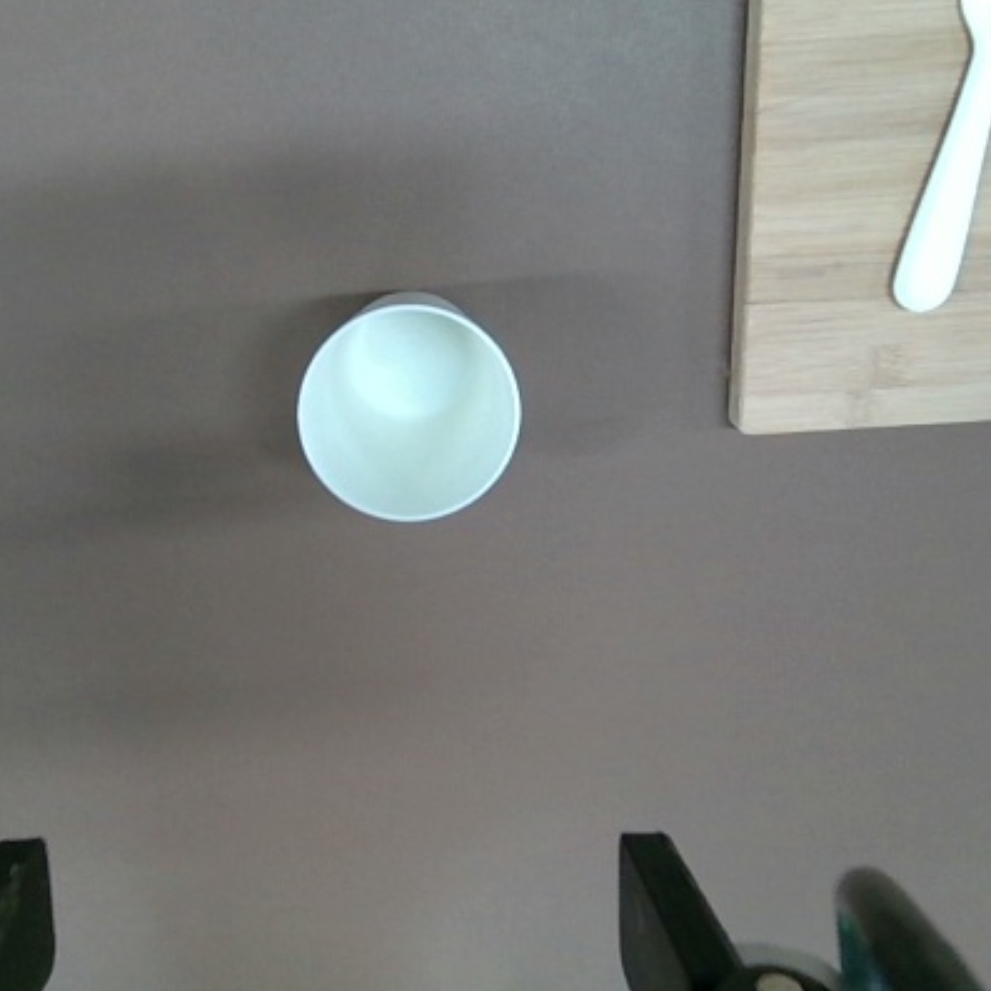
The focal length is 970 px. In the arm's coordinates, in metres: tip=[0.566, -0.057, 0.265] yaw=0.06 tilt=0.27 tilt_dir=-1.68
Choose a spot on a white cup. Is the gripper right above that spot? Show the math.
White cup: pixel (410, 393)
Spot straight below the gripper: (391, 422)
Offset right in the image ≈ 0.007 m
Offset up in the image ≈ 0.007 m
Image right, in the arm's axes = (cos(yaw), sin(yaw)) = (cos(0.06), sin(0.06)) = (0.998, 0.060)
Image up, in the arm's axes = (-sin(yaw), cos(yaw)) = (-0.060, 0.998)
Move = offset right × image right + offset up × image up = 0.007 × (0.998, 0.060) + 0.007 × (-0.060, 0.998) = (0.007, 0.007) m
New position = tip + move = (0.566, -0.057) + (0.007, 0.007) = (0.573, -0.050) m
Distance to move = √(0.007² + 0.007²) = 0.010 m
Lined up (within 0.02 m)? 0.010 < 0.02, so yes
